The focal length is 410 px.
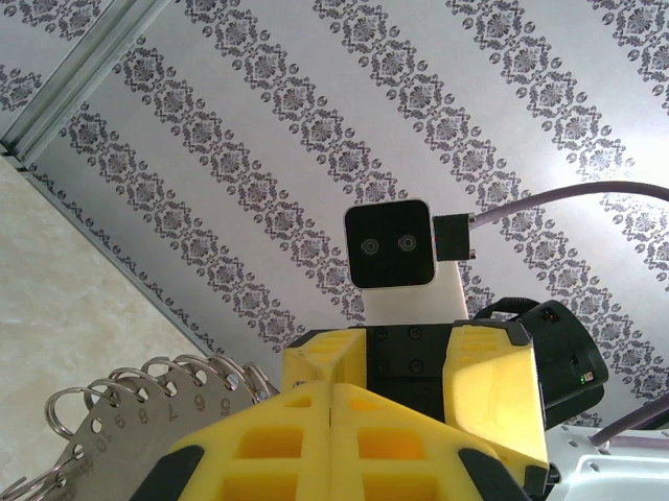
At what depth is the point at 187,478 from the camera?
0.056 meters

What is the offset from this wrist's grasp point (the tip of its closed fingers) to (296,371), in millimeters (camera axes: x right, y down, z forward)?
(-11, 4, 42)

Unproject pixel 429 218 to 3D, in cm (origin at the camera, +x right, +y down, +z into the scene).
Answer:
(4.8, -1.7, 19.3)

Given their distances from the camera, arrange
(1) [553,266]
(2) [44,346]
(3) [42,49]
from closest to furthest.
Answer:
(2) [44,346]
(3) [42,49]
(1) [553,266]

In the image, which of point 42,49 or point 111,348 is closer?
point 111,348

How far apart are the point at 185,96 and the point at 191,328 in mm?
371

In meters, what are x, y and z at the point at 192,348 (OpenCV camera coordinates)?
(-0.195, 0.137, 0.595)

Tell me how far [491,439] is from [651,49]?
2.186ft

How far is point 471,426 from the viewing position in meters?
0.104

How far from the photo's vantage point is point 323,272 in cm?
65.6

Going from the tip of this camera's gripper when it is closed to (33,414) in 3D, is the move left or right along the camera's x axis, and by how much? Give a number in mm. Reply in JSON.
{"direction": "left", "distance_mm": 259}

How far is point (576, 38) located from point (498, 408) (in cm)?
61.8

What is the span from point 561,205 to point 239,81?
0.505 m

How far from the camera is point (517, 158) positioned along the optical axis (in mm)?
590

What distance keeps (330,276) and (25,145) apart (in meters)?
0.504

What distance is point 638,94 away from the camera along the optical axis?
0.556 m

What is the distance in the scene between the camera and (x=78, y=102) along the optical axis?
61.0 centimetres

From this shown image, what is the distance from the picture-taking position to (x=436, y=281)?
198 millimetres

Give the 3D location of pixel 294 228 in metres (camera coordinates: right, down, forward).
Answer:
(-0.052, -0.040, 0.641)

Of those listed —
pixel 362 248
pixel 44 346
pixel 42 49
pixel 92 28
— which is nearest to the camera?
pixel 362 248

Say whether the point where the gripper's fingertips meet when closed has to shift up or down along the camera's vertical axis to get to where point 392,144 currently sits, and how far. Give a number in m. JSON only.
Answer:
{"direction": "up", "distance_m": 0.194}

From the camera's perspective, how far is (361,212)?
0.655ft

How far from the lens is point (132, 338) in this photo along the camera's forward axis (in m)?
0.512

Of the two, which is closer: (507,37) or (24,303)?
(24,303)

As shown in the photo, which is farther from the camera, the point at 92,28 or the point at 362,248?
the point at 92,28

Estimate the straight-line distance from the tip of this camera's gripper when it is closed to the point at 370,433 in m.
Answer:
0.023

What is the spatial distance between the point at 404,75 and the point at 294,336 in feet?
1.428
